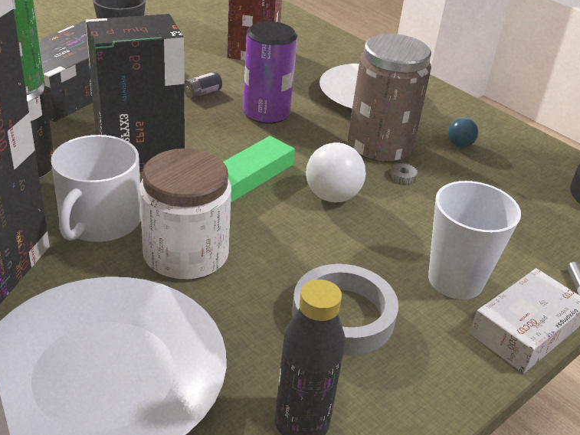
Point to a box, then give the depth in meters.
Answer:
[529,319], 0.702 meters

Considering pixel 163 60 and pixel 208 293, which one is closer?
pixel 208 293

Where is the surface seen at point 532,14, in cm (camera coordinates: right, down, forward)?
(73.8, -61.6, 226.0)

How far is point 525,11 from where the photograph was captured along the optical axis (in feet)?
7.46

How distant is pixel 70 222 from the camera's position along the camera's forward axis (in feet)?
2.57

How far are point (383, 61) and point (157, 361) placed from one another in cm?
44.3

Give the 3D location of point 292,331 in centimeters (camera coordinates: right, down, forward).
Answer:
(0.2, 8.6, 55.4)

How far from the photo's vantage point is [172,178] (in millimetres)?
708

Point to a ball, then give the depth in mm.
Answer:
[335, 172], 835 mm

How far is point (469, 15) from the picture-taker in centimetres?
218.7

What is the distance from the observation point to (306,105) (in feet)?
3.48

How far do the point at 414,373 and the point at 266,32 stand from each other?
1.608 ft

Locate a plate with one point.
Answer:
(106, 367)

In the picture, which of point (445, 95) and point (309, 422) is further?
point (445, 95)

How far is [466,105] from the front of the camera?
1102 millimetres

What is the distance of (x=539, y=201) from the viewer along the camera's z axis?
3.014 ft

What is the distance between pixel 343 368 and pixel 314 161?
0.867 ft

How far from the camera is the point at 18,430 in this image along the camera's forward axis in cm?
58.4

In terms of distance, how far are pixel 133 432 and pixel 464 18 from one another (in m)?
1.86

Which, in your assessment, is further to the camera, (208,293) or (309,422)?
(208,293)
